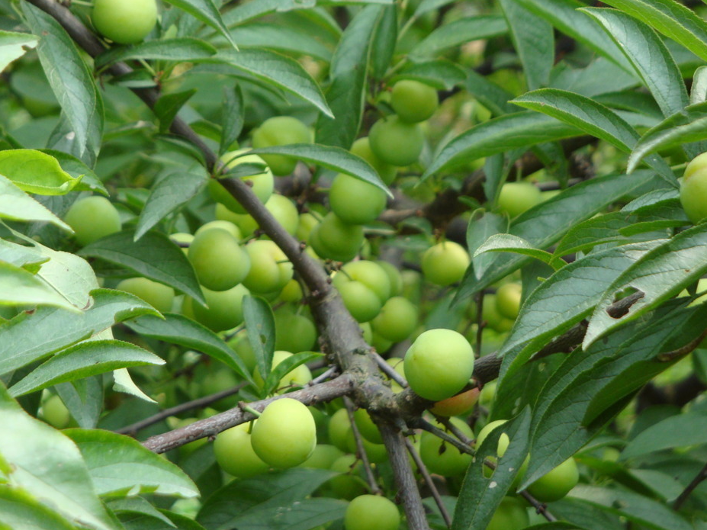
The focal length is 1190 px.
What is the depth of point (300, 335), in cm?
65.2
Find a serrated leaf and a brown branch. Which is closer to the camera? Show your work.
Serrated leaf: pixel (83, 364), depth ≈ 42.0 cm
Brown branch: pixel (247, 416), depth ≈ 48.4 cm
Compare the depths: 42.0 < 48.4
Closer: serrated leaf
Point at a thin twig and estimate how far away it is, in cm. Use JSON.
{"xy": [178, 410], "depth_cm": 63.1}
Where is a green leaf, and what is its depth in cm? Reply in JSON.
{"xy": [683, 31], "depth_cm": 43.3}
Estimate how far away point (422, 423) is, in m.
0.508
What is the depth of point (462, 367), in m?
0.478
